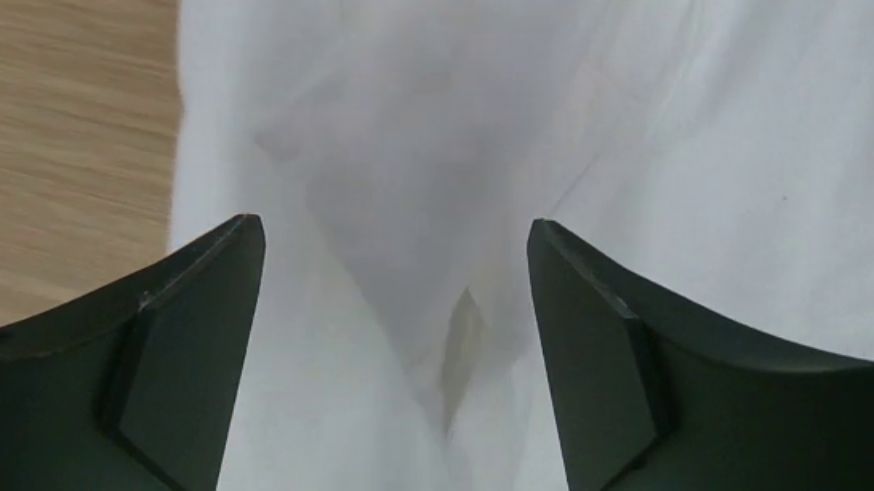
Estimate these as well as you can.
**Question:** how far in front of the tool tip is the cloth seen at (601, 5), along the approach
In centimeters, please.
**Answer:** About 7.6 cm.

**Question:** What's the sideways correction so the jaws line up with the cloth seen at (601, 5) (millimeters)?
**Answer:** 63 mm to the right.

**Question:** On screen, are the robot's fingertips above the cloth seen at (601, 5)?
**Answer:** No.

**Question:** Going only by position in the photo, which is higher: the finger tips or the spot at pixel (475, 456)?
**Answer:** The finger tips.

